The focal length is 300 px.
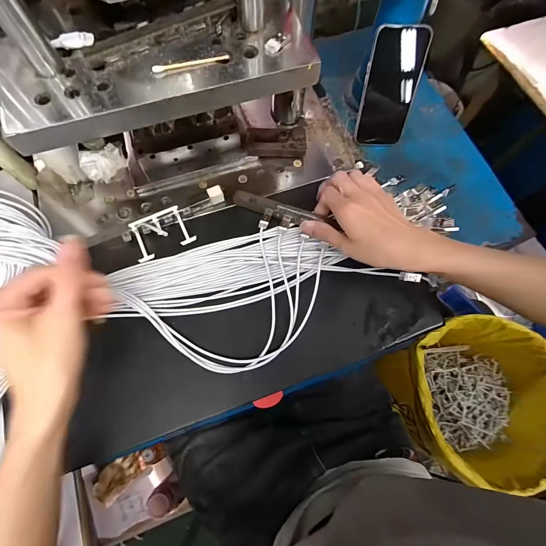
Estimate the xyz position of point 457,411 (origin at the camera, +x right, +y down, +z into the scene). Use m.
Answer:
(0.475, 0.358, 0.772)

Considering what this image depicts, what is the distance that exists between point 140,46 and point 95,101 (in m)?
0.067

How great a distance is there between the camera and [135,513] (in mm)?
896

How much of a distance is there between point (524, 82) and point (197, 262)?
779 mm

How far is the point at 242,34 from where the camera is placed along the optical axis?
289 mm

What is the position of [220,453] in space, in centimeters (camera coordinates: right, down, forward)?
(-9.4, 32.2, 53.3)

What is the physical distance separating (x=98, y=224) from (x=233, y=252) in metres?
0.204

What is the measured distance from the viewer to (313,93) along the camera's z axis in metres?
0.512

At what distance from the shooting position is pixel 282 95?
46.0 centimetres

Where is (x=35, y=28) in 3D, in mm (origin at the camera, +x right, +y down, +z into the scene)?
(-189, -195, 238)

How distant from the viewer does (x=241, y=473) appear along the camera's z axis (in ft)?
1.661

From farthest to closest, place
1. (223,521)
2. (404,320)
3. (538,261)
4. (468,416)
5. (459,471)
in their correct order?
(468,416)
(459,471)
(223,521)
(404,320)
(538,261)

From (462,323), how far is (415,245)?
1.351 feet

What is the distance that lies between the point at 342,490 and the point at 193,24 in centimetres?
59.2

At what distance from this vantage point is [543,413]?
0.642 meters

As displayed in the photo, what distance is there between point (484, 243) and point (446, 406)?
562 mm

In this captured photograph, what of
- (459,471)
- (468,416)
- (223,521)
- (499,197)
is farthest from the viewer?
(468,416)

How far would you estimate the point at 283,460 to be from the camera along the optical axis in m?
0.491

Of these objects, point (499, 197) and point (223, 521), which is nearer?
point (499, 197)

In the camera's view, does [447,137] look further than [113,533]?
No

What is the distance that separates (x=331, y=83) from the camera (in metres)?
0.529

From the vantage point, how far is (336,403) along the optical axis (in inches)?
22.67
